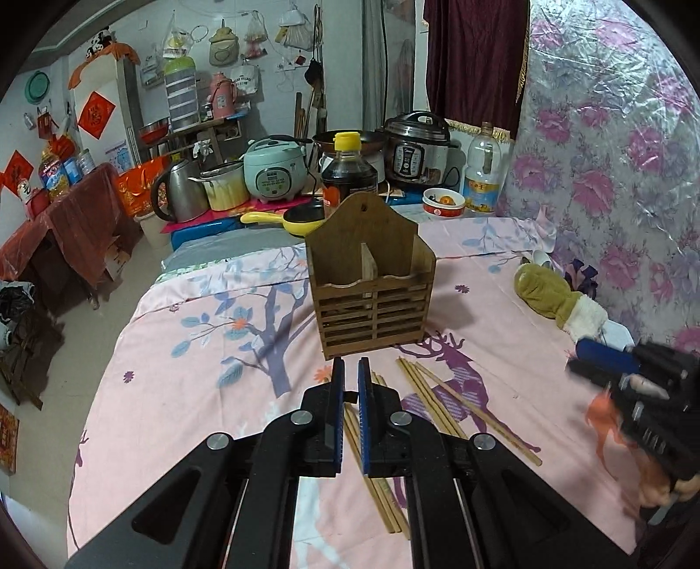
In this image, is the spot at (x=381, y=281) over 22 centimetres away from the camera? yes
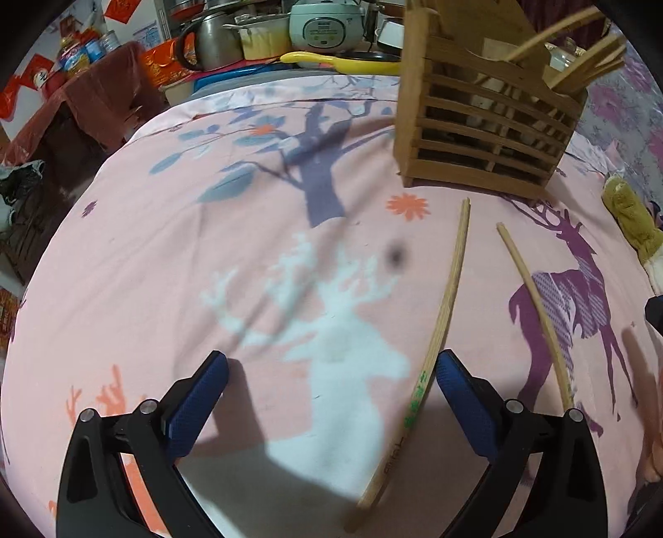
In this image, is the spot at (x=251, y=236) over 19 centimetres away from the camera? no
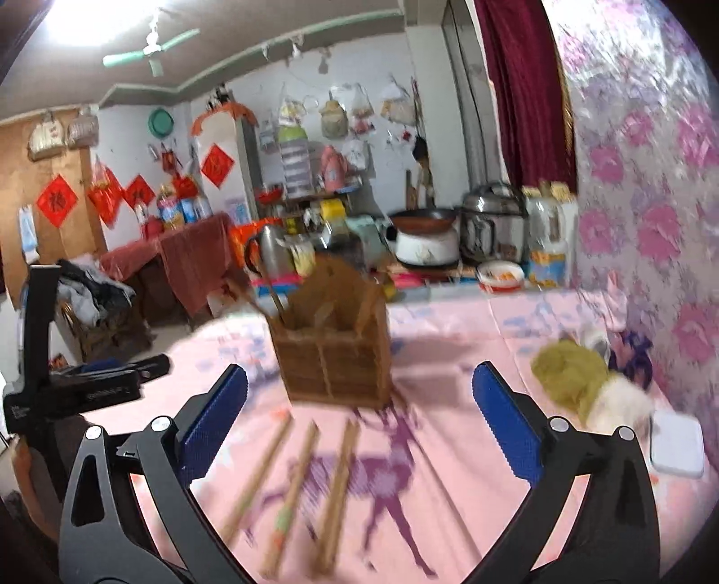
In this image, is the spot at (x=165, y=364) over 8 centimetres away from the camera? yes
